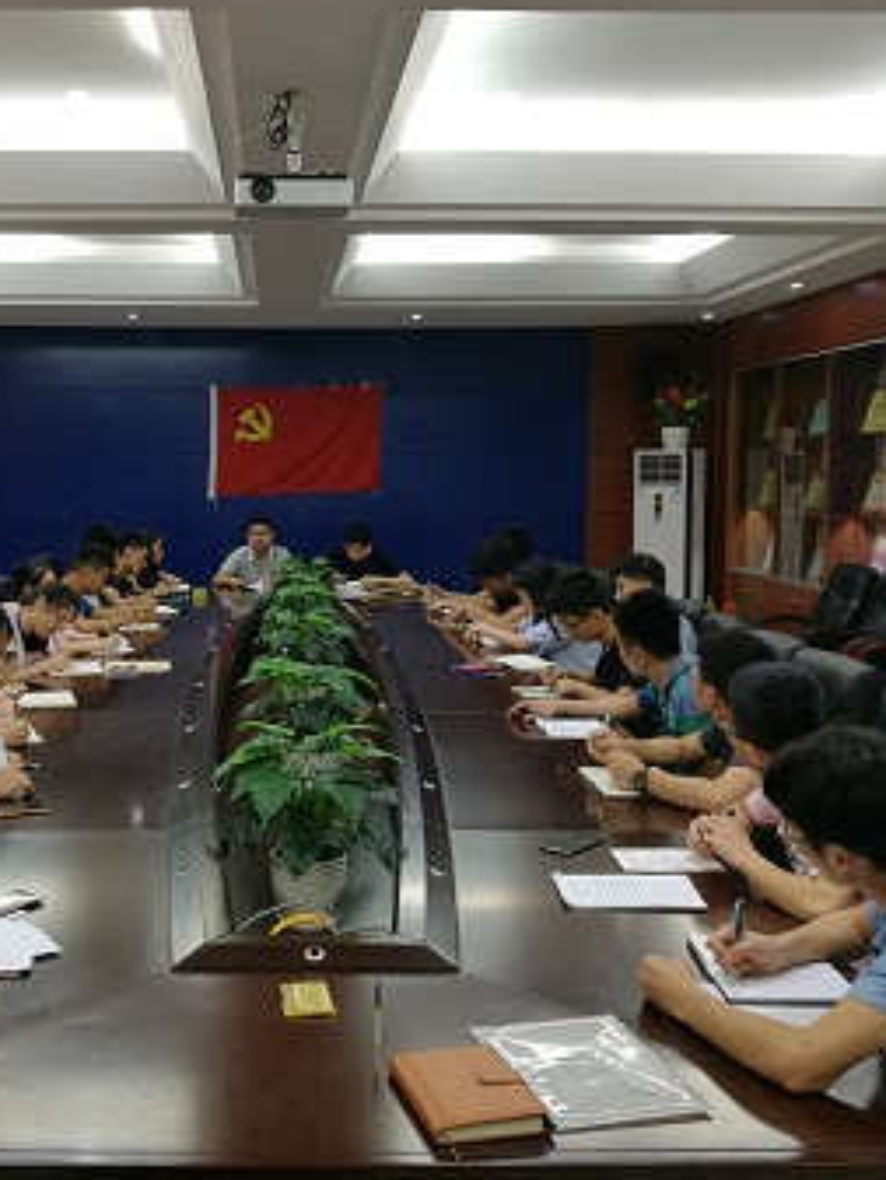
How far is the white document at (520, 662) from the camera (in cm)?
579.7
